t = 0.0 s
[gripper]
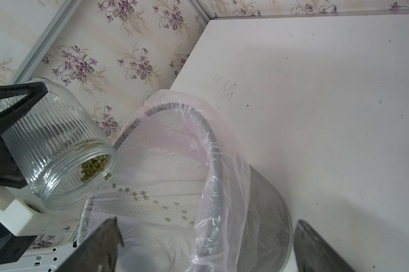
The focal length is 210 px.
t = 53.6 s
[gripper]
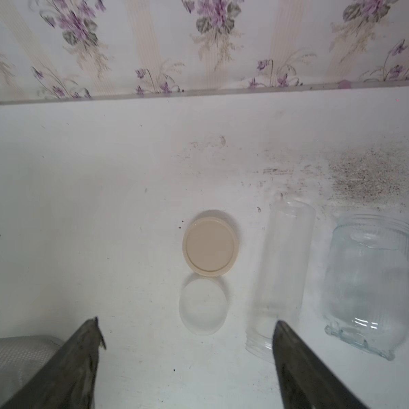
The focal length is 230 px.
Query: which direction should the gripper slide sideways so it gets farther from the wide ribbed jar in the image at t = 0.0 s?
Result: Right.
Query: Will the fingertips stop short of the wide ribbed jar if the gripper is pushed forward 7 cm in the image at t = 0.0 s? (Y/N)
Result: Y.
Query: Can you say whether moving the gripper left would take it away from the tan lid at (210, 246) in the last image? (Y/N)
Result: Y.
